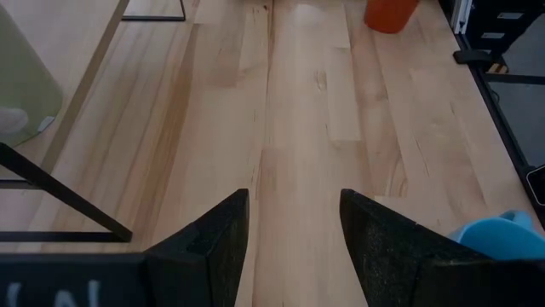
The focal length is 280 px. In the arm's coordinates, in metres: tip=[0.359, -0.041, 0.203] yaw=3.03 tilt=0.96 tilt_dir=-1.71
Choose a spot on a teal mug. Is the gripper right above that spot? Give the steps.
Teal mug: at (502, 237)
Going straight down, the gripper lands at: (279, 292)
Offset right in the picture: about 0.189 m
Offset up in the picture: about 0.029 m
Picture right, in the arm's axes = (cos(yaw), sin(yaw)) = (cos(3.03), sin(3.03)) = (-0.994, 0.111)
Picture up, in the arm's axes = (-sin(yaw), cos(yaw)) = (-0.111, -0.994)
Move = offset right * picture right + offset up * picture up = 0.189 * (-0.994, 0.111) + 0.029 * (-0.111, -0.994) = (-0.191, -0.008) m
Goal = tip + move = (0.359, -0.041) + (-0.191, -0.008) = (0.168, -0.049) m
Length of the move = sqrt((-0.191)^2 + (-0.008)^2) = 0.191 m
Lined up (within 0.02 m)? 0.191 >= 0.02, so no
